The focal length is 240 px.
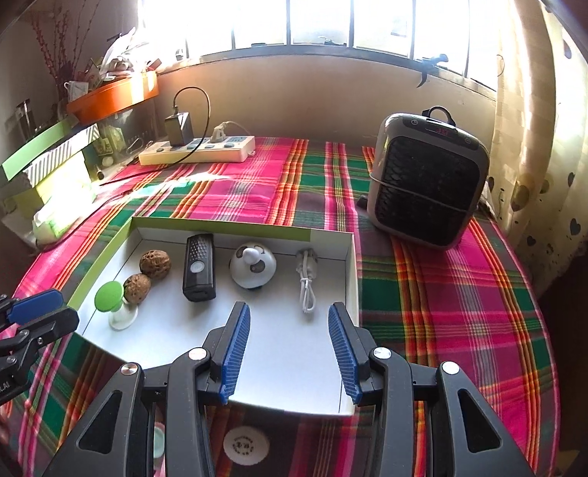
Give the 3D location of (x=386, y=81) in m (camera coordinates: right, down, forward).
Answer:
(0.205, -0.347, 0.407)

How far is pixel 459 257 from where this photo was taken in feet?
0.76

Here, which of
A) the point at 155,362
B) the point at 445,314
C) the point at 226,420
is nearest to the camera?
the point at 226,420

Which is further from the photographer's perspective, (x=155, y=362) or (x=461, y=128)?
(x=461, y=128)

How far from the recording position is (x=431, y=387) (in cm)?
6.0

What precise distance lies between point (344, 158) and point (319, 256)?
263 mm

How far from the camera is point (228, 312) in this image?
181mm

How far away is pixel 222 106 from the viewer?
1.696 ft

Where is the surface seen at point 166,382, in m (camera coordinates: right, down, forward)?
(-0.044, 0.049, 0.062)

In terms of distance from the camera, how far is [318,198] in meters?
0.30

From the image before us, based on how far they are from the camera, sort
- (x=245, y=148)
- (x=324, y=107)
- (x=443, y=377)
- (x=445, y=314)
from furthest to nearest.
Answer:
(x=324, y=107), (x=245, y=148), (x=445, y=314), (x=443, y=377)

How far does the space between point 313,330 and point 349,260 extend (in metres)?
0.07

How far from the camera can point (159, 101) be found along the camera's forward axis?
0.51m

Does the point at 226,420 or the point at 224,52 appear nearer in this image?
the point at 226,420

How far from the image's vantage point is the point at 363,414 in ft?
0.40

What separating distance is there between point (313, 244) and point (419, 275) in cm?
11.3

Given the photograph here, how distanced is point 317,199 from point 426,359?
0.736 ft

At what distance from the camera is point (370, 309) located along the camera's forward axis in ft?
0.61

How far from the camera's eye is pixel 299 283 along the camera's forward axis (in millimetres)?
203

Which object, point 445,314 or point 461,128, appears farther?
point 461,128

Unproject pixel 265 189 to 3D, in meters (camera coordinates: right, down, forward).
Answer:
(-0.038, -0.068, 0.320)

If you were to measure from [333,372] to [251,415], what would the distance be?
65 millimetres

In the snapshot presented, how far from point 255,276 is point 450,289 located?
0.628ft
